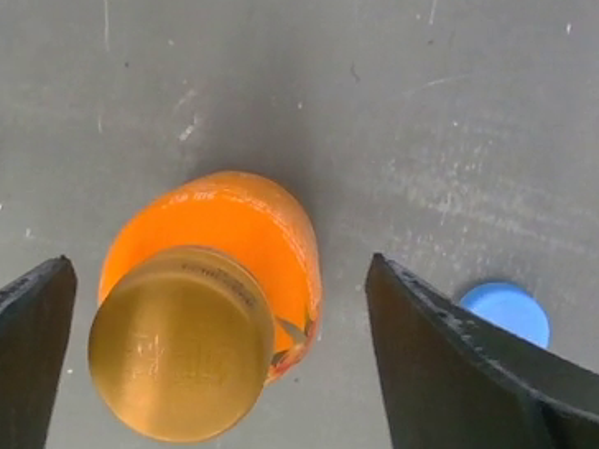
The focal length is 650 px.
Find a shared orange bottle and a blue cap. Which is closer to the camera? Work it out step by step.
Shared orange bottle: pixel (209, 290), depth ≈ 13.3 cm
Blue cap: pixel (502, 303), depth ≈ 23.5 cm
Compare the depths: 13.3 < 23.5
Closer to the camera: shared orange bottle
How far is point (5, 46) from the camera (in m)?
0.25
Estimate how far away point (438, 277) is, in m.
0.25
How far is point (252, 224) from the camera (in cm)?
17.6
